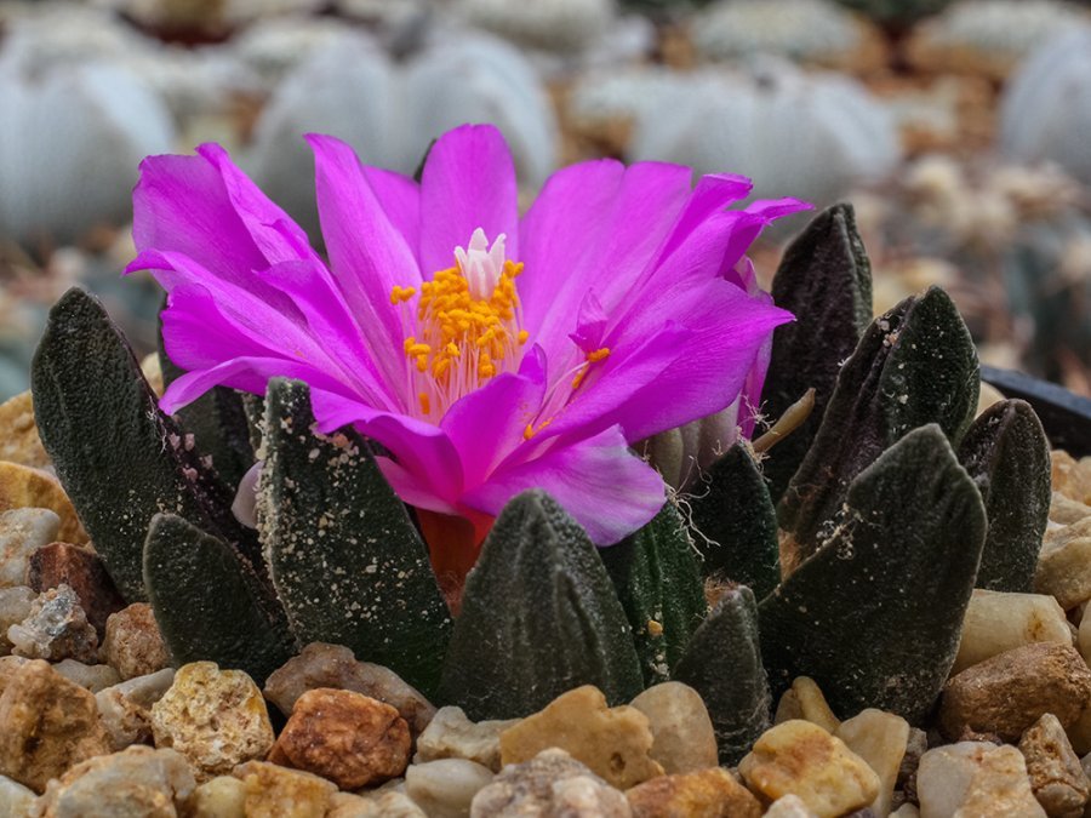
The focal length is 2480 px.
The z-distance from the camera to the small pebble seen at [347, 679] is 6 inches.
Seen from the camera, the wrinkled petal seen at [363, 251] lies at a depth of 6 inches.
The dark green tubercle seen at [346, 545] appears at a camera distance of 6 inches.
Point [697, 314] appears at a camera distance of 6 inches.
The z-distance from the camera to the flower center is 6 inches.
From where the picture was taken, point [656, 565] is about 6 inches away.
Looking through the camera, the white stigma is about 6 inches away.
